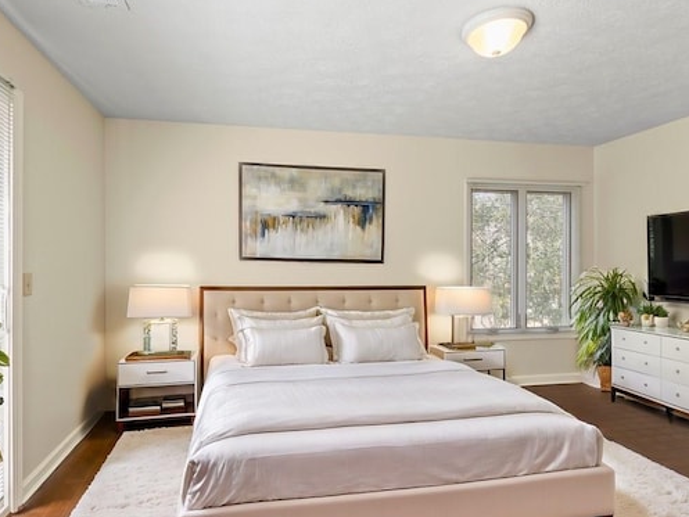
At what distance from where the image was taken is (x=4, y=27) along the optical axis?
2130mm

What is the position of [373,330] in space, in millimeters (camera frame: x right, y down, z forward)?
(223, 576, 3494)

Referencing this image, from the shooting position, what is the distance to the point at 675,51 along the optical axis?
2.72 metres

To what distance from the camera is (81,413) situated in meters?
3.17

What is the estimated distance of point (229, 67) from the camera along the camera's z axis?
2749 millimetres

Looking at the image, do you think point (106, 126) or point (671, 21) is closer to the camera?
point (671, 21)

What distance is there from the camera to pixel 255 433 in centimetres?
198

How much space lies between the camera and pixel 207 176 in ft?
12.8

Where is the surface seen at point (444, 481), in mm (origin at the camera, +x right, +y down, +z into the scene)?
(448, 1016, 2015)

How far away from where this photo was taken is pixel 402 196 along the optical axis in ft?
14.4

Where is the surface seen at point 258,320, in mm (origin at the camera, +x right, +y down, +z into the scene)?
(-708, 509, 3502)

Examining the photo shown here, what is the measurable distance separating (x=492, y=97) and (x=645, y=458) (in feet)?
8.91

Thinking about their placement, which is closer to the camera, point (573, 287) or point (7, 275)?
point (7, 275)

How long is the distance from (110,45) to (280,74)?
103 centimetres

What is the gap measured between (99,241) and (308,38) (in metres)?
2.46

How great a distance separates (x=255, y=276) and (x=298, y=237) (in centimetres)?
54

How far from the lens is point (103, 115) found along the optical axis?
363 cm

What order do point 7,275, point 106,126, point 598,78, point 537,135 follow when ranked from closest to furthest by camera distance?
1. point 7,275
2. point 598,78
3. point 106,126
4. point 537,135

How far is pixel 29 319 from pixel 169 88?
5.93 ft

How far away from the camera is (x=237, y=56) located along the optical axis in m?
2.60

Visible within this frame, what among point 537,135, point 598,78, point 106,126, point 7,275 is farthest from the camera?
point 537,135

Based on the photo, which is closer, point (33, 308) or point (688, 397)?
point (33, 308)

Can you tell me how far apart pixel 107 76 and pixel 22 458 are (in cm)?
242
